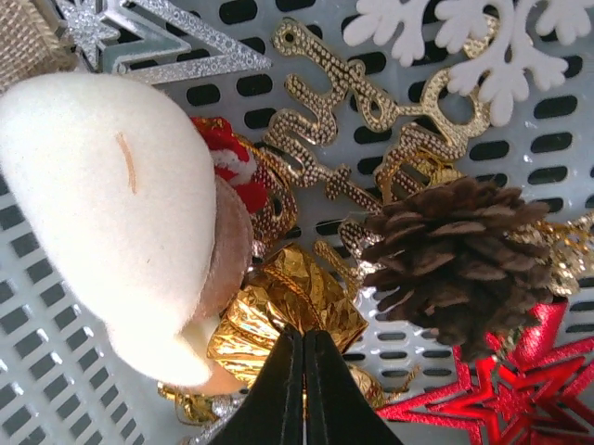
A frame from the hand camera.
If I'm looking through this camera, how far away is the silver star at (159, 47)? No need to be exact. About 4 inches
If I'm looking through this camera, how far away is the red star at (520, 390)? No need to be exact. About 5 inches
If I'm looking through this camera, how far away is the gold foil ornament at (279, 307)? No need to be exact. About 4 inches
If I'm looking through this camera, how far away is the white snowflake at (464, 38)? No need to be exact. About 3 inches
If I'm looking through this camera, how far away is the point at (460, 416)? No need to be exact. About 5 inches
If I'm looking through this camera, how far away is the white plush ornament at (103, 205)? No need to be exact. About 3 inches
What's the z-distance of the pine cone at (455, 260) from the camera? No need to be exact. About 3 inches
